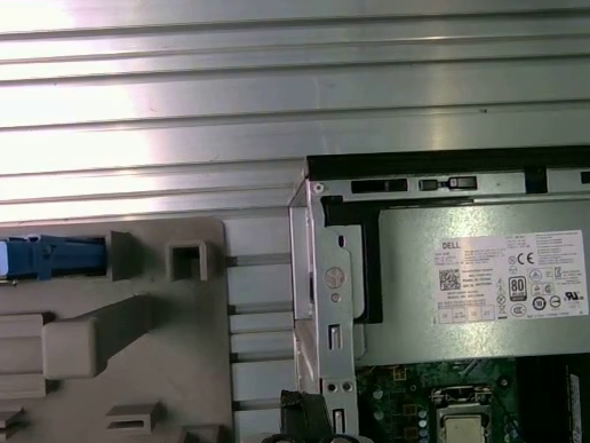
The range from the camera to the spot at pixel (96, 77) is 37.7 centimetres.
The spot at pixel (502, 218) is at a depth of 22.7 centimetres.
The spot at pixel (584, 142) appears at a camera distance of 40.4 centimetres.
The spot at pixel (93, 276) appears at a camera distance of 32.1 centimetres.
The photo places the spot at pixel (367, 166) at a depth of 21.4 centimetres.
